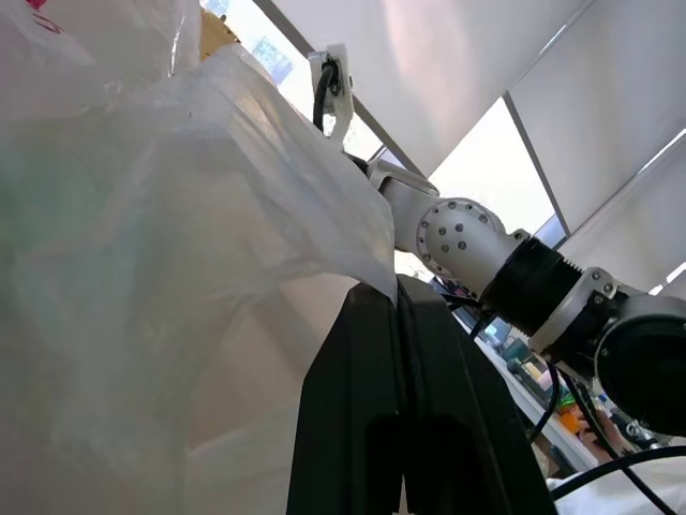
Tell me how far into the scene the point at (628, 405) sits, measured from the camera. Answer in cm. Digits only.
23.8
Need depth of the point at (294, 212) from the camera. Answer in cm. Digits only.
10.9
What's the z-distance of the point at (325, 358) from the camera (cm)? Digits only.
7.1
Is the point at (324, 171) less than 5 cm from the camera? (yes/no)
no
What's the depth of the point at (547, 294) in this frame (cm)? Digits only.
26.8
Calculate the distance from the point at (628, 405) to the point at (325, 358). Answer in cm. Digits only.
24.3
